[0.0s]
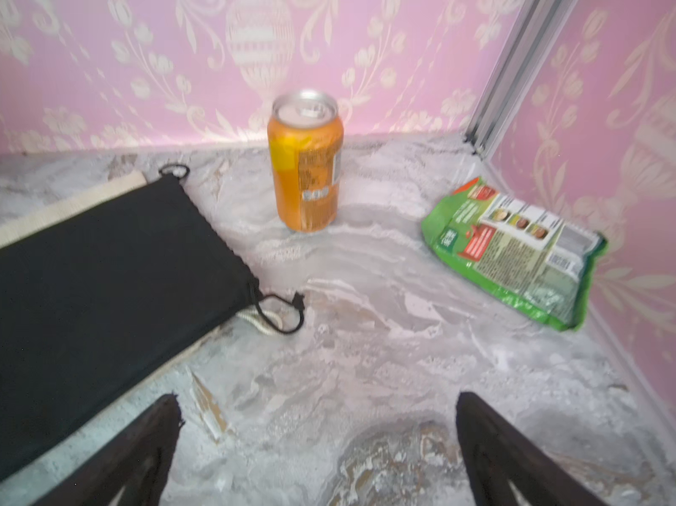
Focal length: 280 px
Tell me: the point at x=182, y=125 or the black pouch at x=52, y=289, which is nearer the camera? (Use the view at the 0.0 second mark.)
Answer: The black pouch at x=52, y=289.
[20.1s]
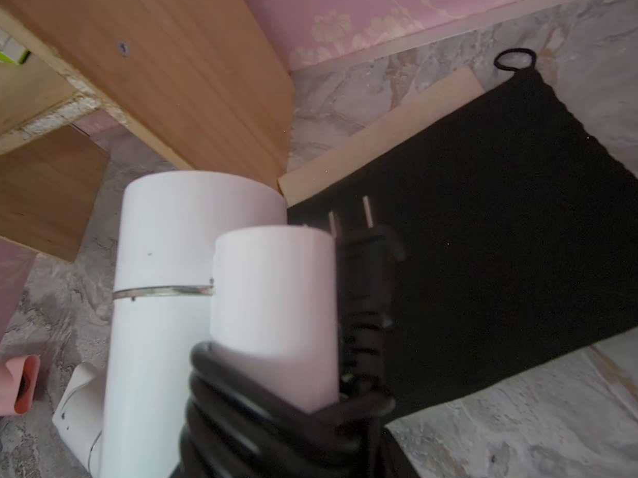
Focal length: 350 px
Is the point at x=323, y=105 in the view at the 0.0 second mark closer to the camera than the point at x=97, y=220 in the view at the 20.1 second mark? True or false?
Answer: True.
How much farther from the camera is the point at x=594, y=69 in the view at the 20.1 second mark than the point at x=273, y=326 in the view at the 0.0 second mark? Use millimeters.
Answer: 78 millimeters.
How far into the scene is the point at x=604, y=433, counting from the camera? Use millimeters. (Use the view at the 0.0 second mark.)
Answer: 220 millimeters.
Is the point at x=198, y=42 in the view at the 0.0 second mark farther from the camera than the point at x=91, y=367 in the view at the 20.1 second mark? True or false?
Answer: False.
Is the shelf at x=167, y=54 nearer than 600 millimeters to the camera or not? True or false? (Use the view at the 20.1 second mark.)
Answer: True.
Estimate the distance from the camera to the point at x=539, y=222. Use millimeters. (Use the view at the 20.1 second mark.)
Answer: 260 millimeters.
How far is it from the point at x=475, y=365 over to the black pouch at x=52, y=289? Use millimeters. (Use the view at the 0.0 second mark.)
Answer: 357 millimeters.
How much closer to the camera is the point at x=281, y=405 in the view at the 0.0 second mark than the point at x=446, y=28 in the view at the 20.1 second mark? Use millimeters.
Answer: 189 millimeters.
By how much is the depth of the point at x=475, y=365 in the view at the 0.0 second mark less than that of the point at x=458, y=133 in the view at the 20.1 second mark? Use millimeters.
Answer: 74 millimeters.
